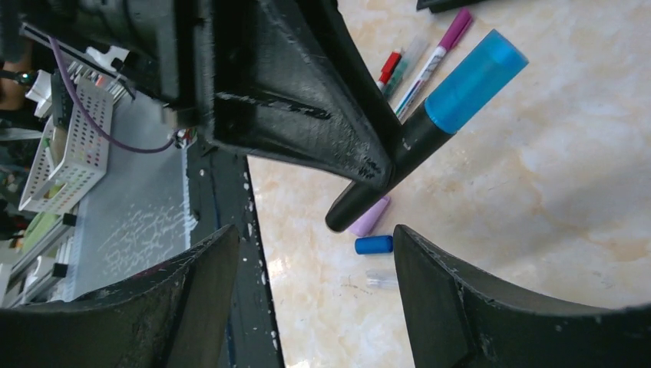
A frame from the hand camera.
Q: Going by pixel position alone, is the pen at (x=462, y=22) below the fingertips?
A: No.
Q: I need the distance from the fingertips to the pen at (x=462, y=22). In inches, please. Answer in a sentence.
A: The gap is 10.5 inches.
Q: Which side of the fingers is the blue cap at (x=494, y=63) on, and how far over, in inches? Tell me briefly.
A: Estimate: 2.2 inches to the right.
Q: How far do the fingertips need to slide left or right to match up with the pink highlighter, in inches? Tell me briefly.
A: Probably 1.5 inches to the right.
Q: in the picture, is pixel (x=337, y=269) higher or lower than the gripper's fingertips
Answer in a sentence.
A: Pixel (x=337, y=269) is lower in the picture.
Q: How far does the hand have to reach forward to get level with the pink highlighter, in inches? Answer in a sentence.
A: I'd say 3.1 inches.
